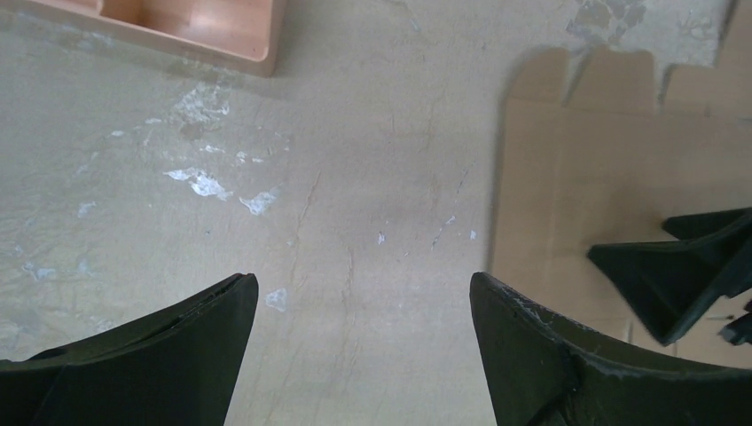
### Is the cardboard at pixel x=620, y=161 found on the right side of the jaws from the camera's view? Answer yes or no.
yes

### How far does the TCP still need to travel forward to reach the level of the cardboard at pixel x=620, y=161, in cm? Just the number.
15.8

